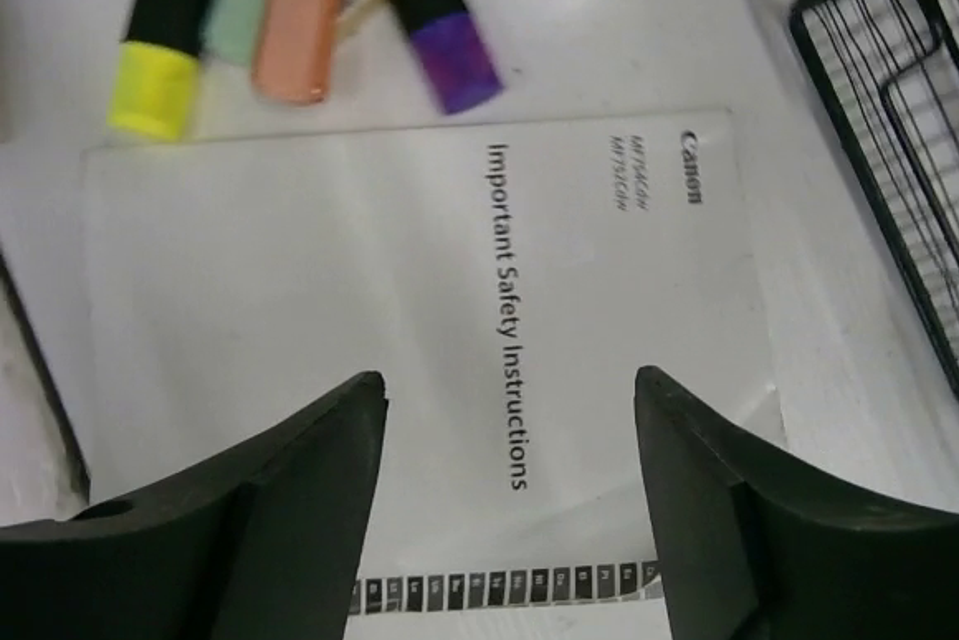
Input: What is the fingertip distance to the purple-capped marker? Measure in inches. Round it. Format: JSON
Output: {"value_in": 6}
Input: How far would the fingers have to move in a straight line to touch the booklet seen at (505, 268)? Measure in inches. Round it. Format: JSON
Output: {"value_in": 5}
